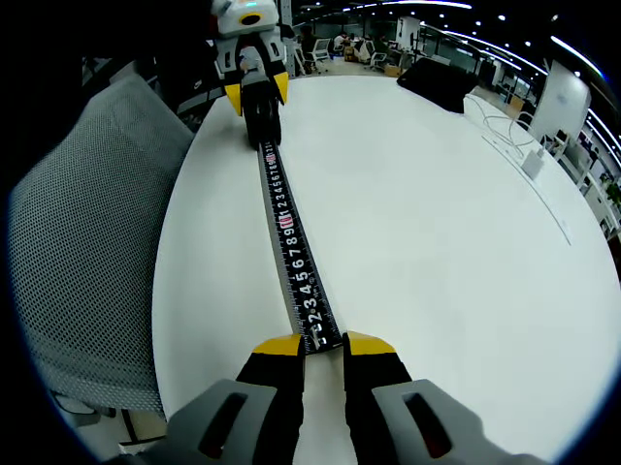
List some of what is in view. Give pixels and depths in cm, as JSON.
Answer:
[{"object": "case", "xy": [260, 111], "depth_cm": 21.0}, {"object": "blade", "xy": [291, 247], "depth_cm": 15.7}]

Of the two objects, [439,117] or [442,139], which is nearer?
[442,139]

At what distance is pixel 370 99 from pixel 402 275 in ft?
1.32

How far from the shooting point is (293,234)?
16.3 cm

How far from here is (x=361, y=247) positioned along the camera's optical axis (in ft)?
0.54

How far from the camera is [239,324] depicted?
13.2cm

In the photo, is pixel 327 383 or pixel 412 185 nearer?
pixel 327 383

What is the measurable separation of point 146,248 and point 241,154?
0.17 m

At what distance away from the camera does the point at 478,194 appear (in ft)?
0.66

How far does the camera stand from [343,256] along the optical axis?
16.1 cm

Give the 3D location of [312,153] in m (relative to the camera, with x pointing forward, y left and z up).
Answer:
(0.240, 0.006, 0.105)

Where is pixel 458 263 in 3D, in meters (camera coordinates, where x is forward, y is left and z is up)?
(0.152, -0.125, -0.023)

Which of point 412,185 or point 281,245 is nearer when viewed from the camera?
point 281,245

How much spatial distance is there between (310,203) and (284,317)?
0.11 metres

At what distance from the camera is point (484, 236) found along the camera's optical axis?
0.545ft

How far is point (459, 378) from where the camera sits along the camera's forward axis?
9.9cm

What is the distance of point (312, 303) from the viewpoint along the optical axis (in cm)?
12.7

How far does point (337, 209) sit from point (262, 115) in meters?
0.15
